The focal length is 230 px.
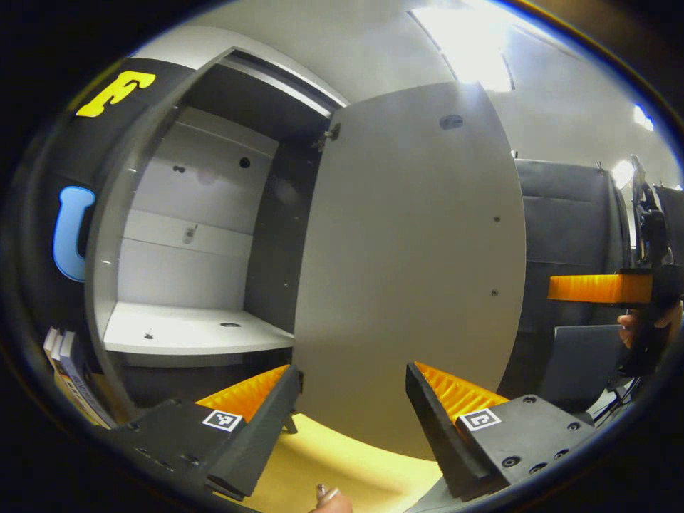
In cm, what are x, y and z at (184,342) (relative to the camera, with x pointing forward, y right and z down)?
(27.0, -24.7, 15.0)

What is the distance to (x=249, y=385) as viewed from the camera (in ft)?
0.349

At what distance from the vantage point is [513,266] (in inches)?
8.08

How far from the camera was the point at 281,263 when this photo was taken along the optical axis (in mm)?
500

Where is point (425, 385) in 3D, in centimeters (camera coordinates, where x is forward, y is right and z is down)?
(10.3, 4.6, 8.2)

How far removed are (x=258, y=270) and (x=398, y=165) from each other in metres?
0.450

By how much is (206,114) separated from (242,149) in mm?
194

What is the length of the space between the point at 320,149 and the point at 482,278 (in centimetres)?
46.4

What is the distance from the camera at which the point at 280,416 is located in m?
0.093

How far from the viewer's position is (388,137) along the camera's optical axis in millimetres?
353

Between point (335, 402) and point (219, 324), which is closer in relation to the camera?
point (335, 402)

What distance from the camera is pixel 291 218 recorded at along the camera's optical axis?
50.5 centimetres

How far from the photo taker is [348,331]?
337 mm

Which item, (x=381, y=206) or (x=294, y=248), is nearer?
(x=381, y=206)

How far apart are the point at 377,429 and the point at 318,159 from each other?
621 mm

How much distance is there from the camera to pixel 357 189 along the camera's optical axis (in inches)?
14.76

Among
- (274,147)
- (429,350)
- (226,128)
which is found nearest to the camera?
(429,350)

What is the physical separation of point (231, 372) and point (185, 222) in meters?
0.471

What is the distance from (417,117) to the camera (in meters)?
0.320

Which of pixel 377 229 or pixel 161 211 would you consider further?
pixel 161 211

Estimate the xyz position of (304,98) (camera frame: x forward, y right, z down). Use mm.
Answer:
(414, -94, -425)

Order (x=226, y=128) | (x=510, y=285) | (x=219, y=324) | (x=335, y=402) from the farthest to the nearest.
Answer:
1. (x=226, y=128)
2. (x=219, y=324)
3. (x=335, y=402)
4. (x=510, y=285)

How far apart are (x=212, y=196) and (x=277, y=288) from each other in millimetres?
345
